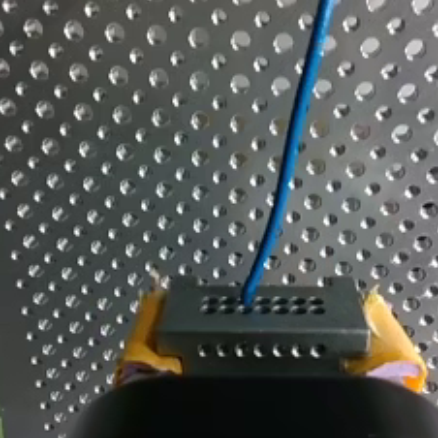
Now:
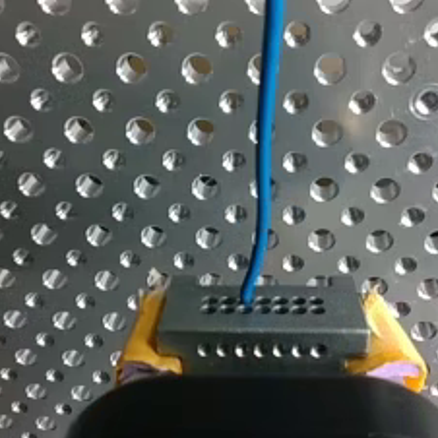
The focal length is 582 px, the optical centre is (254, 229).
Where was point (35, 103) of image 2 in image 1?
[180, 241]
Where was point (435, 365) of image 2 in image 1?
hidden
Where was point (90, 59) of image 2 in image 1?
[215, 221]
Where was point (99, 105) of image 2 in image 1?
[216, 244]
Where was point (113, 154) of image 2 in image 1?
[218, 269]
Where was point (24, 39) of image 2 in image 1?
[180, 209]
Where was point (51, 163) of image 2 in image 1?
[182, 272]
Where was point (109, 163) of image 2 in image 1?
[215, 274]
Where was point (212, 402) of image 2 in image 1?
on the gripper
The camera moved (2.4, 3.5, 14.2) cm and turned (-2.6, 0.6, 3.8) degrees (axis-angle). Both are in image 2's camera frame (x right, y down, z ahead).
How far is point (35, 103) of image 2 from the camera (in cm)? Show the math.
Same point in image 1: (180, 241)
Lens distortion: small
Corrected for the turn = (180, 241) rotated by (2.6, -0.6, -3.8) degrees = (174, 220)
Disparity in x = 174 − 35 = 139 px
Pixels from centre = 174 − 254 = -80 px
Depth = (focal length × move right − pixels from centre × move ahead) ÷ disparity = (582 × 2.4 − (-80) × 14.2) ÷ 139 = (1396.8 − (-1136)) ÷ 139 = 2532.8 ÷ 139 = 18.2 cm
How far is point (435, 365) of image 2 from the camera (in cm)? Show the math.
Same point in image 1: hidden, so can't triangulate
Estimated depth ≈ 23.3 cm
